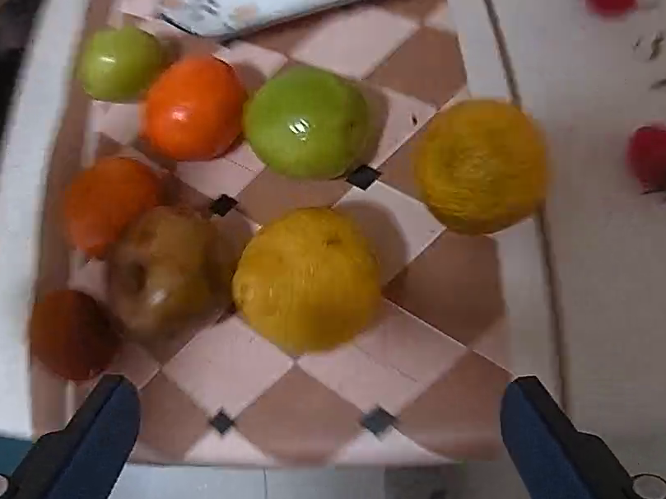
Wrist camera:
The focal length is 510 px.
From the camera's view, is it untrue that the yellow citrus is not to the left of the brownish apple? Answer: No
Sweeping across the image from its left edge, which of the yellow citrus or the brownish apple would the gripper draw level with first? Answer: The brownish apple
